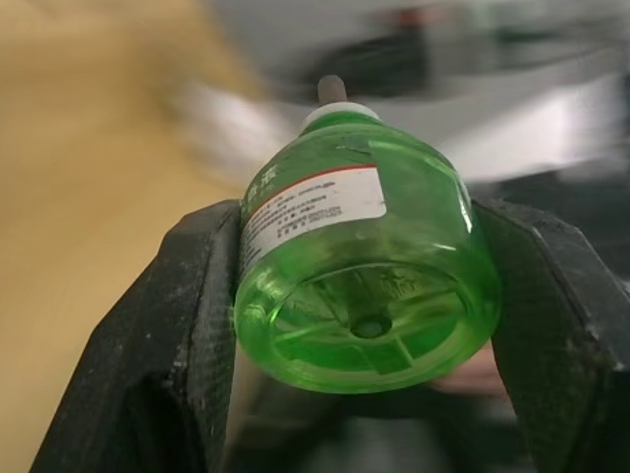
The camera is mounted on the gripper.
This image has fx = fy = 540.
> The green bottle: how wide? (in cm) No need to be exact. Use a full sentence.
To grasp the green bottle, the gripper must open about 4 centimeters.
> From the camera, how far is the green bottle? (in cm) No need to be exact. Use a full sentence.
The green bottle lies at roughly 8 centimeters from the camera.
